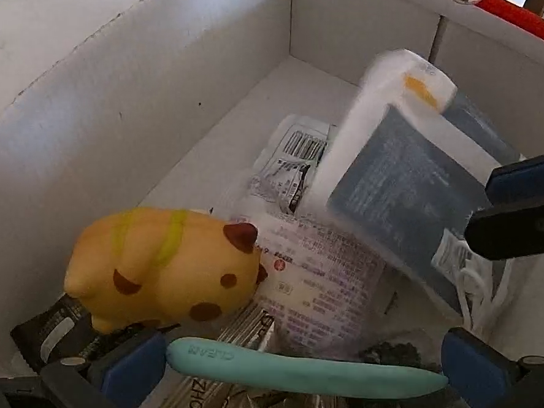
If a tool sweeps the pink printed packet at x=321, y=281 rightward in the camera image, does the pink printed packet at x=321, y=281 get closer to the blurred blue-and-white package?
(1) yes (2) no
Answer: (1) yes
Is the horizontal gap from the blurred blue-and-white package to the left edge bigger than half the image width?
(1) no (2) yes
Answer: (2) yes
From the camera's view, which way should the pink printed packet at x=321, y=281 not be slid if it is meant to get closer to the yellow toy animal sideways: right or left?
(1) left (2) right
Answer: (2) right
